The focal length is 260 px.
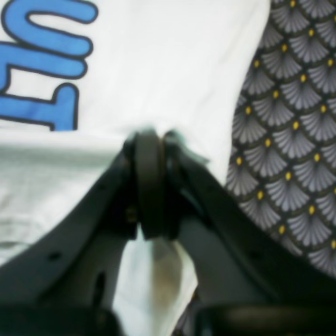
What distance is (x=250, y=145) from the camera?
0.189 m

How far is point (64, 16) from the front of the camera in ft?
0.600

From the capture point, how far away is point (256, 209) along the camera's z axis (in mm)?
184

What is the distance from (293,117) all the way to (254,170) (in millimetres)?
51

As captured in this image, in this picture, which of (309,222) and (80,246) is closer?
(80,246)

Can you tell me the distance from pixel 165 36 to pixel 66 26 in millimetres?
73

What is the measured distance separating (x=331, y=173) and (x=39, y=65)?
22.6cm

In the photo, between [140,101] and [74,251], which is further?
[140,101]

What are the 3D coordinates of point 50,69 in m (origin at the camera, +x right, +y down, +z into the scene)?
(-0.083, -0.070, 0.178)

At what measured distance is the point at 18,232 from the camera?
14.7 cm

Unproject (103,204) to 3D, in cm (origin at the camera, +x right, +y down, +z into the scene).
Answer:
(-1.9, 1.1, 7.6)

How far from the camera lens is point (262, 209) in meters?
0.185

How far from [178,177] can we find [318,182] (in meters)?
0.145

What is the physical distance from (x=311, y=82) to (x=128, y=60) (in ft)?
0.460

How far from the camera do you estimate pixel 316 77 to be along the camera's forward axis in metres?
0.202

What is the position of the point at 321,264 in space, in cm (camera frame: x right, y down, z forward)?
(10.9, 6.8, 18.4)

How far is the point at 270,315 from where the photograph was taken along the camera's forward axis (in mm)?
39

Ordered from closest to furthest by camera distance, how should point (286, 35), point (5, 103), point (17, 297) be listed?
point (17, 297), point (5, 103), point (286, 35)

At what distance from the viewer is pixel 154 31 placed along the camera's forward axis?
18.9 centimetres

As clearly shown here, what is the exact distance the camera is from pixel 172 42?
0.624 ft

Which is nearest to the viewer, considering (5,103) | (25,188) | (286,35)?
(25,188)

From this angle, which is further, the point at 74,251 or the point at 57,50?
the point at 57,50

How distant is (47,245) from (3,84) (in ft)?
0.529
